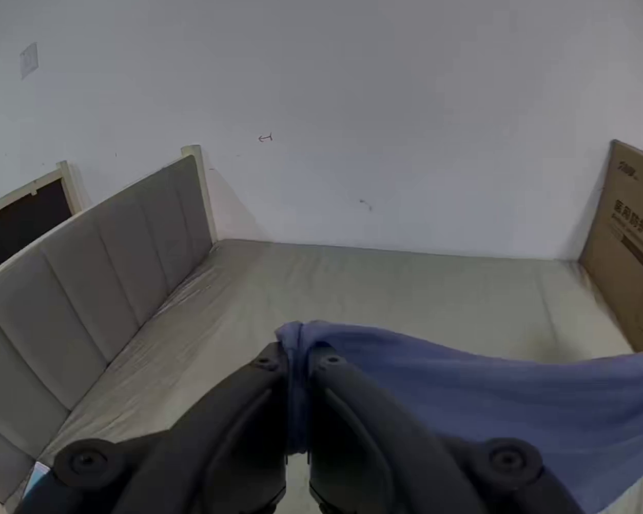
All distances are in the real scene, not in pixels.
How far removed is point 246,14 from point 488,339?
115.1 cm

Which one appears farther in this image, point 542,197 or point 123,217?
point 542,197

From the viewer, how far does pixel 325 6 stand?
0.623 m

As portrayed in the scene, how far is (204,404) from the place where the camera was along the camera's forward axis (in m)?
0.072

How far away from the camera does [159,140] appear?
93.5cm

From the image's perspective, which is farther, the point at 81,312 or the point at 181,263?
the point at 181,263

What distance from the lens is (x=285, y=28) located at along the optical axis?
2.218 ft

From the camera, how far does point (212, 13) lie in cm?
65.8

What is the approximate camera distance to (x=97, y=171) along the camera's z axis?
105.5 cm

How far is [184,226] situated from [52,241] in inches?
18.90

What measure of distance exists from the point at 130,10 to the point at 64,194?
97.9 cm

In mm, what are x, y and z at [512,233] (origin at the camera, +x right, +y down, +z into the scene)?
(691, -66, 917)

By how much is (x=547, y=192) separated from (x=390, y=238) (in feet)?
1.972

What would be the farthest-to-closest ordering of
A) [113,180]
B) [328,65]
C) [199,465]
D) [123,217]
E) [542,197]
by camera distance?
[113,180]
[542,197]
[328,65]
[123,217]
[199,465]

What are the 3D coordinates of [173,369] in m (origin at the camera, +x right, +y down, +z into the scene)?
(-0.340, 0.275, 0.603)

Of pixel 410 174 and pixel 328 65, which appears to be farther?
pixel 410 174

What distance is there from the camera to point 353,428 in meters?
0.069

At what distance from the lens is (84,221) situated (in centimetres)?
50.8

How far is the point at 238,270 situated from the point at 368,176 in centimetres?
52.2

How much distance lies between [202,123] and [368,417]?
3.427 feet

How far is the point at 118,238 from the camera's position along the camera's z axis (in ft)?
2.001

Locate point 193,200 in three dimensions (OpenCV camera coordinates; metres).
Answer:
(-0.441, -0.190, 0.926)

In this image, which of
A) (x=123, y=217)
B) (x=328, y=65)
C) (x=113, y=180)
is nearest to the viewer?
(x=123, y=217)
